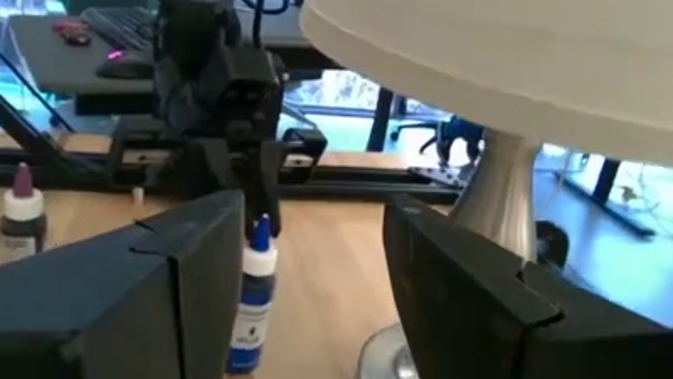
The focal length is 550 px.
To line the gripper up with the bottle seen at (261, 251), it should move 0.017 m left and 0.160 m down.
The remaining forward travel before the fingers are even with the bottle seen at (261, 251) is 0.224 m.
